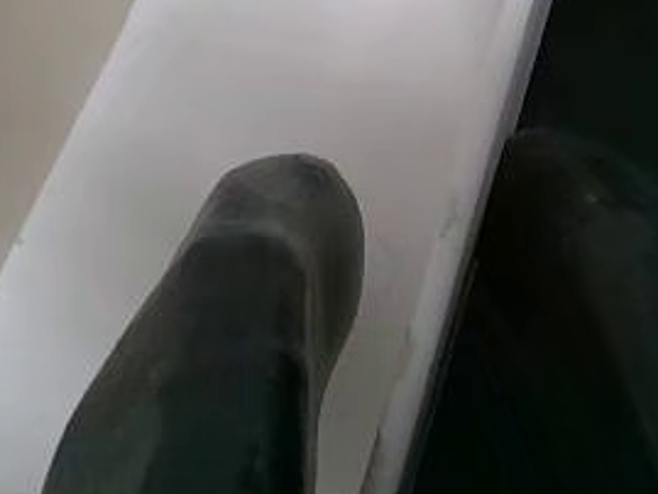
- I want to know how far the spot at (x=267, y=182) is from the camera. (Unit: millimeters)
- Roughly 88 mm
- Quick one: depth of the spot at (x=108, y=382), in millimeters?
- Roughly 67 mm
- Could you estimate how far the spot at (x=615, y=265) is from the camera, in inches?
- Roughly 2.8 in
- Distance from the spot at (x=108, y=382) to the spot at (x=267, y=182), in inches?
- Roughly 1.1 in
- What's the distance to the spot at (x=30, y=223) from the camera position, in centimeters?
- Roughly 14.0 cm
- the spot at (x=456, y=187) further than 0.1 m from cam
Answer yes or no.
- No
